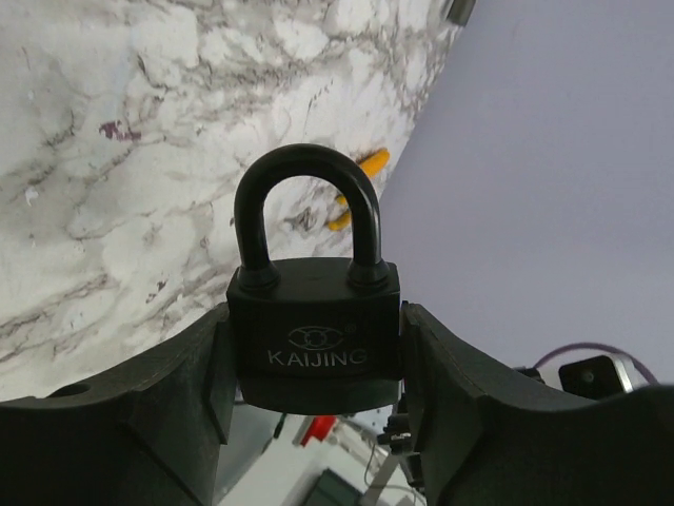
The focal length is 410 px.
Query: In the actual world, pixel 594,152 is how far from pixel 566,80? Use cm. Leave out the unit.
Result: 12.1
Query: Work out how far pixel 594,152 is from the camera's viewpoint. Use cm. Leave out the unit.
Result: 64.8
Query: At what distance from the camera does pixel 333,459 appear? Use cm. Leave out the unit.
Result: 289.9
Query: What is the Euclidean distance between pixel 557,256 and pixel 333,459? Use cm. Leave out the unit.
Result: 265.0
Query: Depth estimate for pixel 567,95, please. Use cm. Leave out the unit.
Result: 64.6
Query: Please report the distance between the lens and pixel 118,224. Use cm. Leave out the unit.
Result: 23.9
